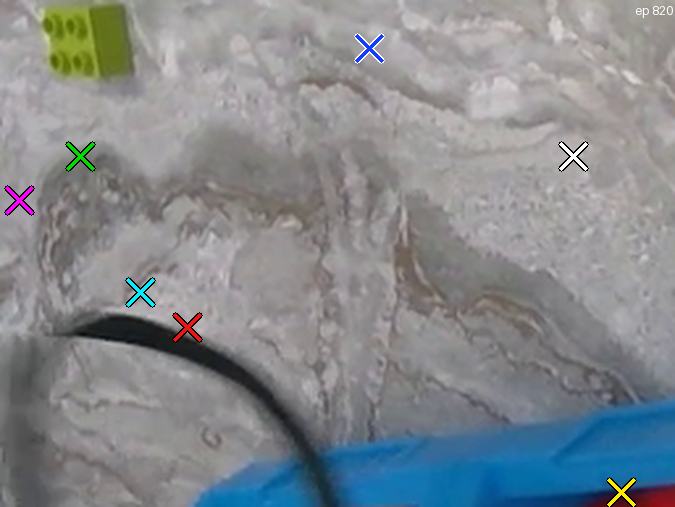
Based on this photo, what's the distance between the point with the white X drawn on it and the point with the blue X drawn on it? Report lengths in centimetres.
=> Around 9.5 centimeters
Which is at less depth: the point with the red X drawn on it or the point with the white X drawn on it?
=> The point with the white X drawn on it
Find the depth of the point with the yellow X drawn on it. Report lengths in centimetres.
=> Around 36.5 centimeters
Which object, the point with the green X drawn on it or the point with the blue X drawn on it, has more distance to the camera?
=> The point with the green X drawn on it
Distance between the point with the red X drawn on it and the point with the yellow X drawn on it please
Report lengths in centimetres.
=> Around 24.5 centimeters
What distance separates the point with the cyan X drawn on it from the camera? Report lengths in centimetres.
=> Around 54.5 centimeters
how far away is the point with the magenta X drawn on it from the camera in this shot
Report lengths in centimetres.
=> Around 59.1 centimeters
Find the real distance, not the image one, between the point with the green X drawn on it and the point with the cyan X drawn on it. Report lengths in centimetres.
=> Around 7.4 centimeters
